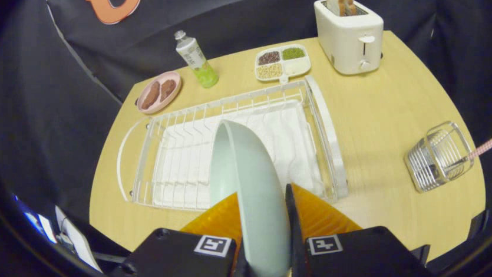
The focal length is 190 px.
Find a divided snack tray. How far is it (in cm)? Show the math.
Location: (283, 62)
Endpoints: (254, 70), (309, 58)
Size in the image = sqrt((309 - 254)^2 + (70 - 58)^2) = 56 px
Physical size ≈ 17.4 cm
Depth = focal length * physical size / size in the image = 190 * 17.4 / 56 = 59.0 cm
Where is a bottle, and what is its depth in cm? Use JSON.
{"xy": [197, 59], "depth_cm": 48.7}
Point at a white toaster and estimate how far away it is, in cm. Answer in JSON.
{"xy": [349, 37], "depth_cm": 36.5}
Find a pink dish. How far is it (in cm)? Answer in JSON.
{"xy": [159, 91], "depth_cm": 62.6}
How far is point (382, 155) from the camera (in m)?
0.324
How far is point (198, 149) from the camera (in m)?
0.407
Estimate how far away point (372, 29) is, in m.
0.338
